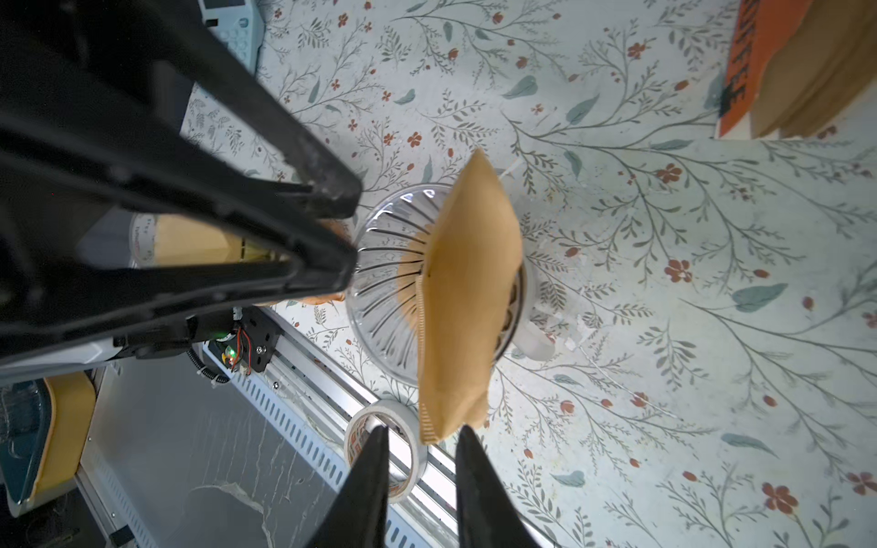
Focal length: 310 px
left or right of the jaws: the brown paper coffee filter near <473, 255>
a) right
b) left
=> a
In the gripper's frame of reference, is the brown paper coffee filter near <473, 255> up or down from the jaws' axis, and how much?
a) up 3 cm
b) down 3 cm
=> a
Tool tip moves 4 cm along its heading. Still short of the brown paper coffee filter near <473, 255> afterwards?
a) No
b) Yes
=> b
